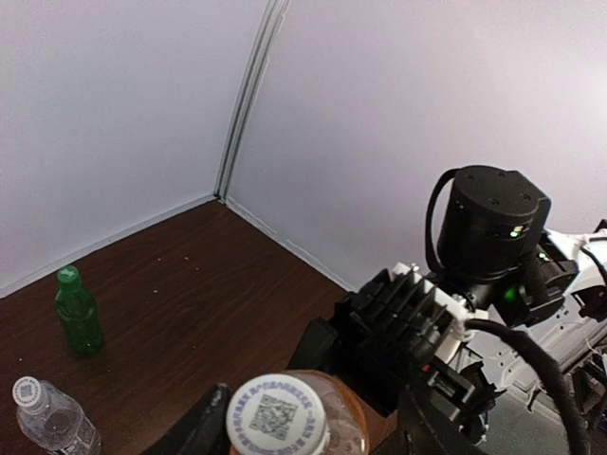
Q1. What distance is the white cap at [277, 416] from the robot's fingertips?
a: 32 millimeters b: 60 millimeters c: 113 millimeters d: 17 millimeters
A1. d

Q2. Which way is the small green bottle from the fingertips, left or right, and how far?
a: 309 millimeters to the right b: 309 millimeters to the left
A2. b

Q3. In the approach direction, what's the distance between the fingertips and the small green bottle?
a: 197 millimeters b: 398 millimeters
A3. a

